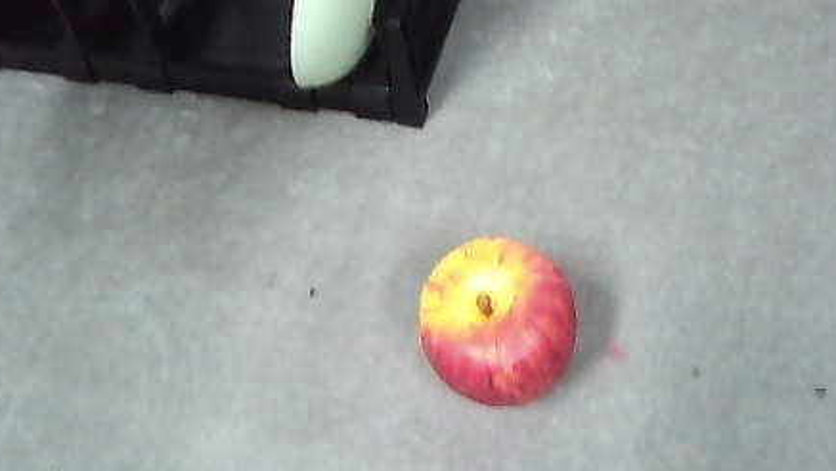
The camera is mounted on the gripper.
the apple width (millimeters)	66
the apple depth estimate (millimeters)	367
